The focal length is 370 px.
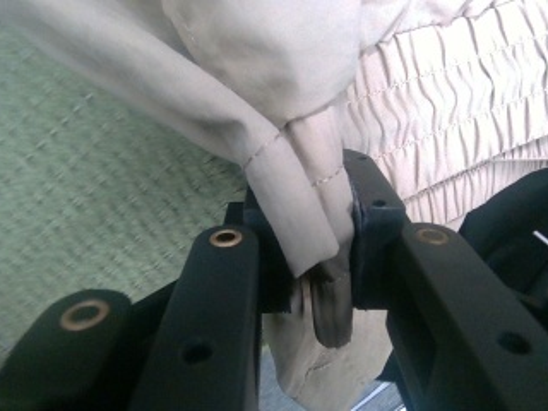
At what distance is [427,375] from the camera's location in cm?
6.5

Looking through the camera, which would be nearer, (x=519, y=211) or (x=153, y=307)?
(x=153, y=307)

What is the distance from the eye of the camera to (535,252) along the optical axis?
0.340 metres

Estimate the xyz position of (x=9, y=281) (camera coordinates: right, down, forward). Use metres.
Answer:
(-0.206, 0.060, 0.297)

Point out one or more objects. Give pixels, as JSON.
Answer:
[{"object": "gathered waistband", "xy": [482, 110]}]

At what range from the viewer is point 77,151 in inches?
11.12

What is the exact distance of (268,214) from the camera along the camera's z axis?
0.267ft

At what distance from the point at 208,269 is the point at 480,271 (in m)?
0.050

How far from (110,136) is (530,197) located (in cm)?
37.9

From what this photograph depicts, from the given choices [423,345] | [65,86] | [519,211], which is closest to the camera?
[423,345]

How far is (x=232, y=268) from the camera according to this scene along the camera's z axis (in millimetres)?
69

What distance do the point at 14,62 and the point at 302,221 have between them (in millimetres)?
284

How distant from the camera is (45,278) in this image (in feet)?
0.977

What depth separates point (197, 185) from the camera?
0.966ft

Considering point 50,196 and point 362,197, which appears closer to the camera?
point 362,197

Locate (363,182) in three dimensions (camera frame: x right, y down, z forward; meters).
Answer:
(0.023, -0.006, 0.092)

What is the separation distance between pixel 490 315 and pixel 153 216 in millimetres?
272

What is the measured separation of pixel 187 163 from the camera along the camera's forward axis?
11.44 inches
